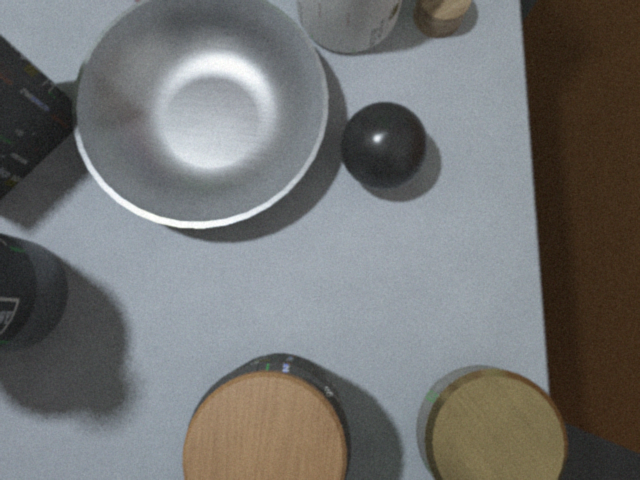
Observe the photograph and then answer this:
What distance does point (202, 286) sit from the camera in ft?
1.157

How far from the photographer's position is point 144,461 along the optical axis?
33.5cm

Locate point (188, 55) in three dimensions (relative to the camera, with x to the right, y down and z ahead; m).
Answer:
(-0.093, -0.131, 0.369)

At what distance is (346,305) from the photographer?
351 mm

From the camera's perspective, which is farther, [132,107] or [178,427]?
[132,107]

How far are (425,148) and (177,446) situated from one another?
0.812ft

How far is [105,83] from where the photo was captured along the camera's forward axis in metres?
0.349

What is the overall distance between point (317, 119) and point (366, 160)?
4.8cm

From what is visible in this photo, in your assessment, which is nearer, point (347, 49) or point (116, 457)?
point (116, 457)

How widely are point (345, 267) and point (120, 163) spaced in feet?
0.541

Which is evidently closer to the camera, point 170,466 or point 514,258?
point 170,466

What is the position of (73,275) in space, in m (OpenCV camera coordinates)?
(-0.167, 0.024, 0.353)

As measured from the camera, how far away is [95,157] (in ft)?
1.089

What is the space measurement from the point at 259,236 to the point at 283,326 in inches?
2.49

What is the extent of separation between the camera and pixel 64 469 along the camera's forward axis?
0.334 m

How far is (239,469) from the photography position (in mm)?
240

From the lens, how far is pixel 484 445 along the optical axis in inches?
11.99
